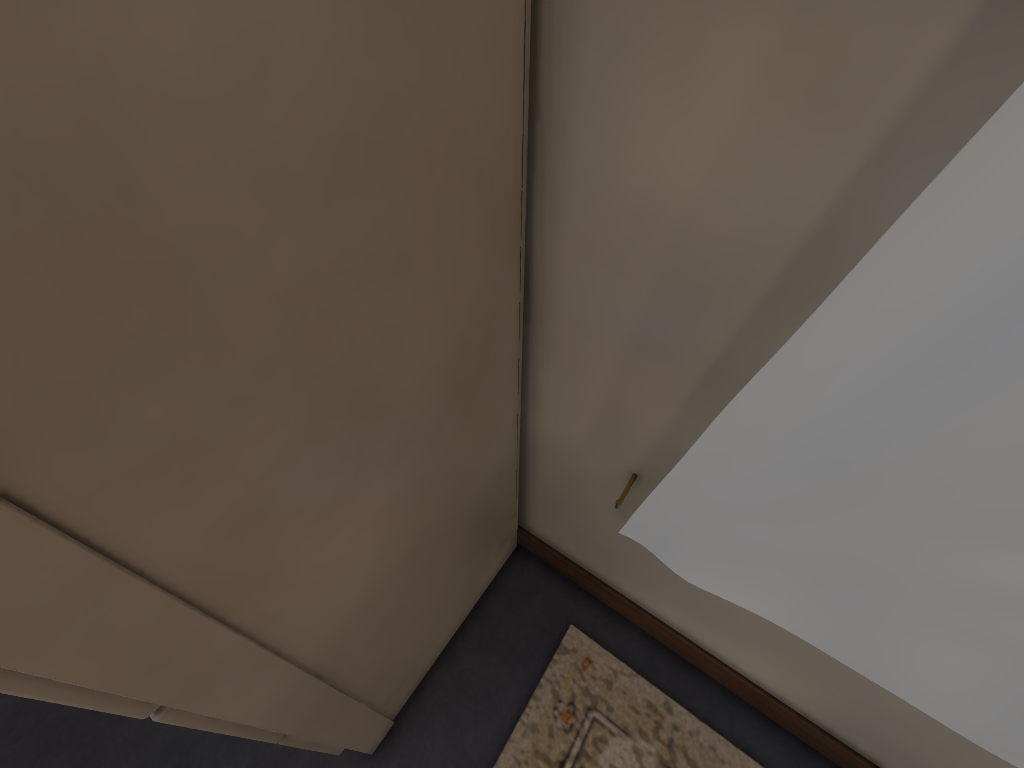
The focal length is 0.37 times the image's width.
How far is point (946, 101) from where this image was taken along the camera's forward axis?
205mm

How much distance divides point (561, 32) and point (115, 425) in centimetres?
35.3

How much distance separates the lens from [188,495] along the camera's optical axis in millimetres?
218

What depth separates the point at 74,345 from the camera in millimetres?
155

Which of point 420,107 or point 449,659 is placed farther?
point 449,659

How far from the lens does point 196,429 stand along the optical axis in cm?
20.7

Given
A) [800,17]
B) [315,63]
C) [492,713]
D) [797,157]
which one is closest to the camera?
[315,63]

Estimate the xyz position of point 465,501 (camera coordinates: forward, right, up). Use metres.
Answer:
(0.540, -0.062, -0.156)

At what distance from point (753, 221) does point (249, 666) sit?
19.53 inches

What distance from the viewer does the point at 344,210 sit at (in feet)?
0.73

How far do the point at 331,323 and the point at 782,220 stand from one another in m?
0.30

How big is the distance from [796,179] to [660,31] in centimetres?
12.6

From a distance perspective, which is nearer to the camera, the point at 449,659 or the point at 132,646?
the point at 132,646

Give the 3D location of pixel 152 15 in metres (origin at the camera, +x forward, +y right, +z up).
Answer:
(0.137, -0.121, 0.124)

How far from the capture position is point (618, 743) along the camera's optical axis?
0.65 metres

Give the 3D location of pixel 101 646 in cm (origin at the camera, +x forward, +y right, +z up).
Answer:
(20.9, -21.1, -13.5)

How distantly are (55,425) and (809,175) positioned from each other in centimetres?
40.3

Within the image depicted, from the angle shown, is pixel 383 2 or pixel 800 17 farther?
pixel 800 17

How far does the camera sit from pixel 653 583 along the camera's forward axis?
663mm

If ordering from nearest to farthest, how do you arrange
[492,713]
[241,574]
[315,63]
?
[315,63]
[241,574]
[492,713]

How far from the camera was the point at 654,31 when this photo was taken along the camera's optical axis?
0.26 m

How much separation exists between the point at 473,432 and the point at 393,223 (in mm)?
270

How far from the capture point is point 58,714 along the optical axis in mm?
682
